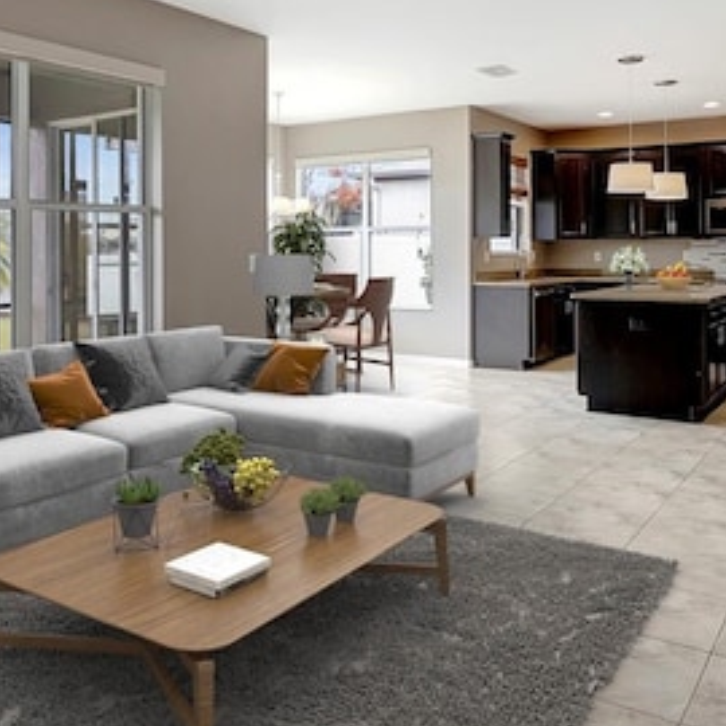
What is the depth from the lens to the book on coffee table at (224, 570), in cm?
233.0
